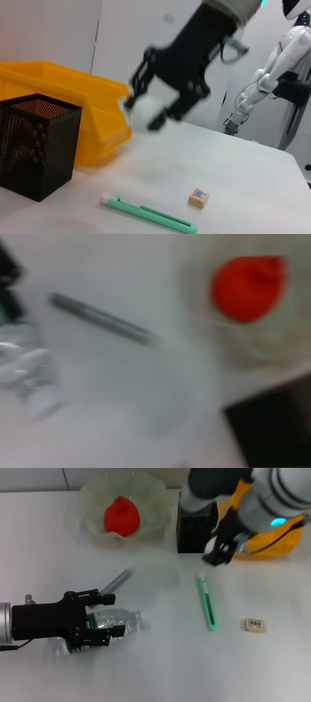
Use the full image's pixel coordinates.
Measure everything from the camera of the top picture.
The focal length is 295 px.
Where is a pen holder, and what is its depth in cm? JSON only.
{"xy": [36, 147], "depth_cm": 34.1}
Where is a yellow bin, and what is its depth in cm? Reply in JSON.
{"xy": [73, 95], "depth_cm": 42.2}
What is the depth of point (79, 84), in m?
0.56
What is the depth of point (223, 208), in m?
0.44
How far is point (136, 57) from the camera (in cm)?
86.5
